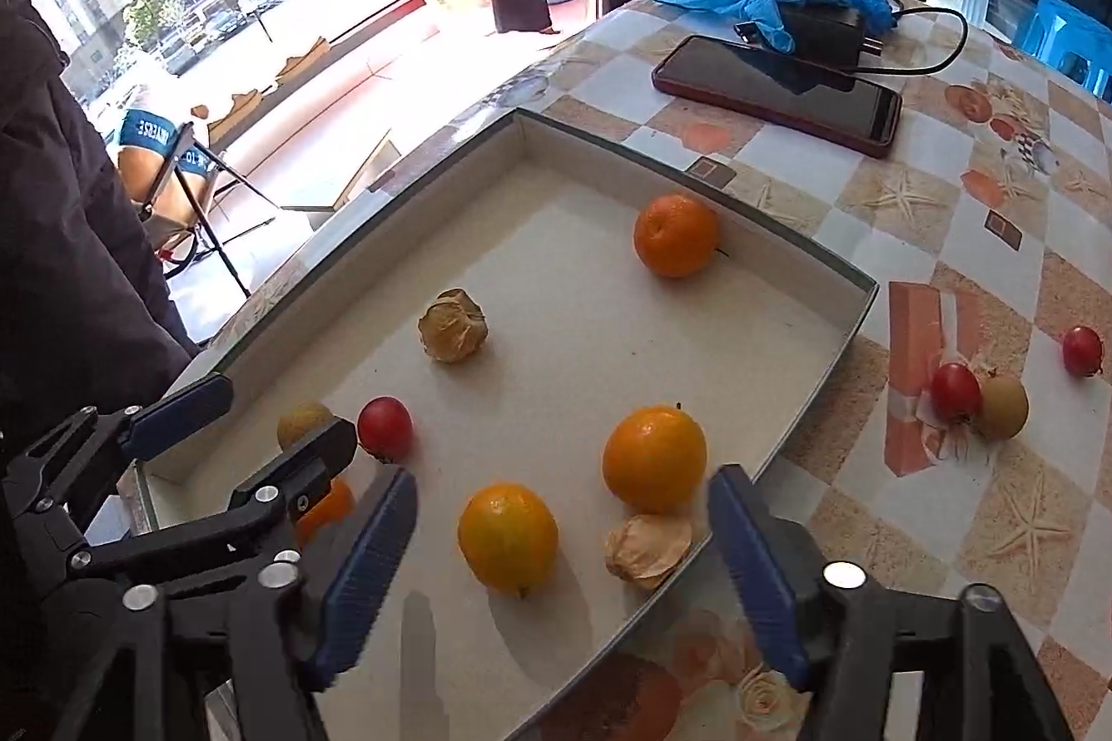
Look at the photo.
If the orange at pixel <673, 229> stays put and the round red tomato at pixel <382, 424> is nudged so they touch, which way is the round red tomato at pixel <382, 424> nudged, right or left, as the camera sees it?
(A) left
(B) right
B

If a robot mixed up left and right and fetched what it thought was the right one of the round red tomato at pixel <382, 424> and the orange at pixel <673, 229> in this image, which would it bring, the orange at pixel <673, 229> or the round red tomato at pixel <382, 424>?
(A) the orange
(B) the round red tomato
B

